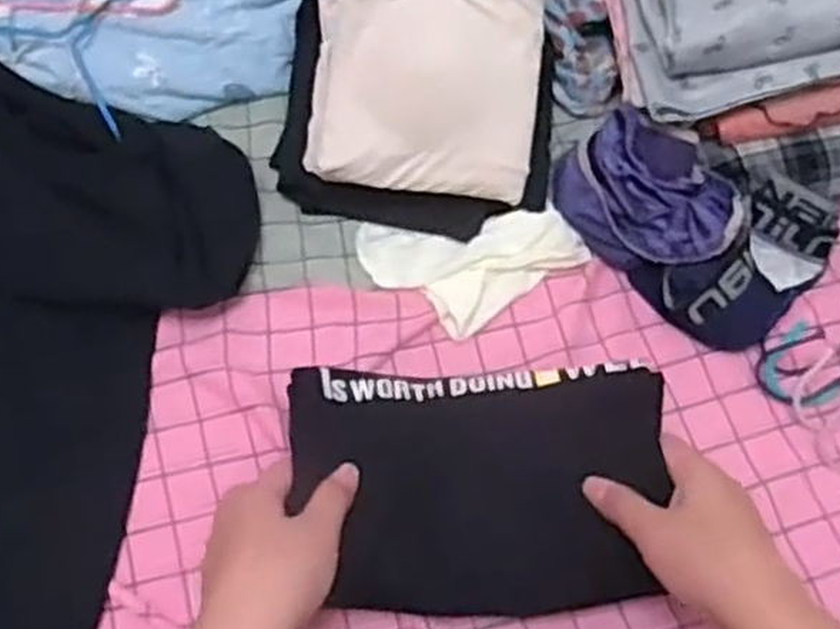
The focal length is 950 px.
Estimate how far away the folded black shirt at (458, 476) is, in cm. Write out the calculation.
Edge pixels: (287, 495), (672, 493)
Actual span ≈ 24.2 cm
Span in the image = √((672 − 287)² + (495 − 493)²) = 385 px
Depth = focal length × actual span ÷ span in the image = 950 × 24.2 ÷ 385 = 59.7 cm
